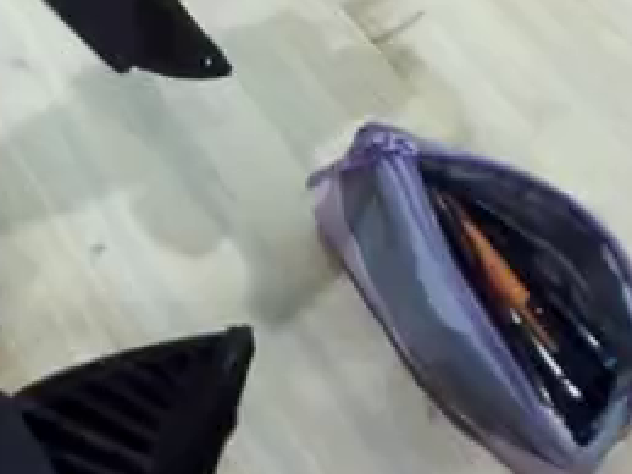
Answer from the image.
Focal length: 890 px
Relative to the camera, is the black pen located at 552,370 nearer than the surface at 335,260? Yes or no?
Yes.
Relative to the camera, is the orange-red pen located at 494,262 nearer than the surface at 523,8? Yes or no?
Yes.
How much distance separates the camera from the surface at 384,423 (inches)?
19.2in.
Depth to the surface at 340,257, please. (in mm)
535mm.
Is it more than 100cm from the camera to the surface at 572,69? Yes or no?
No.
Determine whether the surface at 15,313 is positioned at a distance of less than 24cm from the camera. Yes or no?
No.
